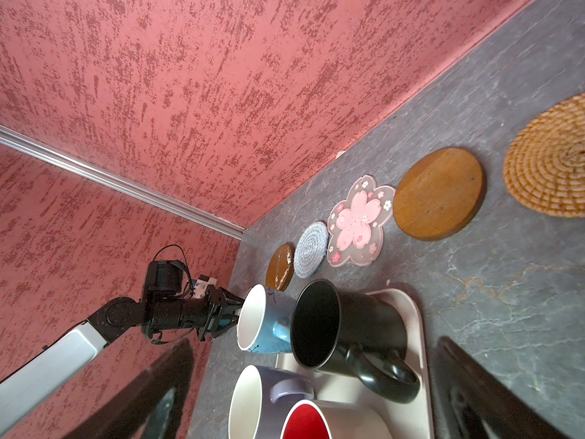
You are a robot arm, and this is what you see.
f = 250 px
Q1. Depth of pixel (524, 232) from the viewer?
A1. 20 centimetres.

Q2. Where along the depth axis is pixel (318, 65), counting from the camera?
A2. 41 centimetres.

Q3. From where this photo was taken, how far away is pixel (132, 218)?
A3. 83 centimetres.

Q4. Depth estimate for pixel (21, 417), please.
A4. 37 centimetres.

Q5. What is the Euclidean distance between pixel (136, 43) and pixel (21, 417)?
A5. 55 centimetres.

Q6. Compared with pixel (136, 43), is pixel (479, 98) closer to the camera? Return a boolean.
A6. True

